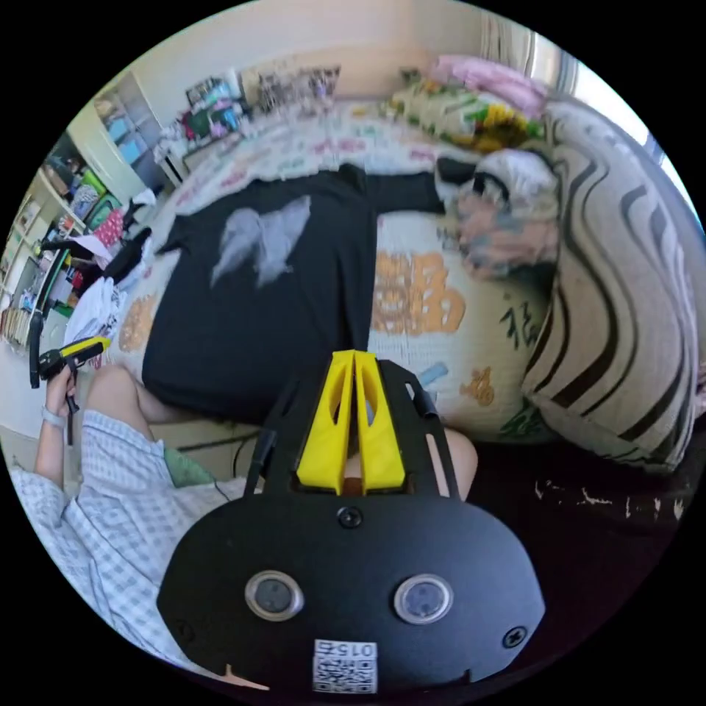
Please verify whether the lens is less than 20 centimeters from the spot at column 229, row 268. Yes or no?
no
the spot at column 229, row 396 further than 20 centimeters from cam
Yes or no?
yes
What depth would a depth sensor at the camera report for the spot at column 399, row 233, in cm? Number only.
34.1
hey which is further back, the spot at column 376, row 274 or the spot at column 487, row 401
spot at column 376, row 274
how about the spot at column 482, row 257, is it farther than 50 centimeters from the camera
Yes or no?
no
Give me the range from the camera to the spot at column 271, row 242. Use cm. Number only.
35.7
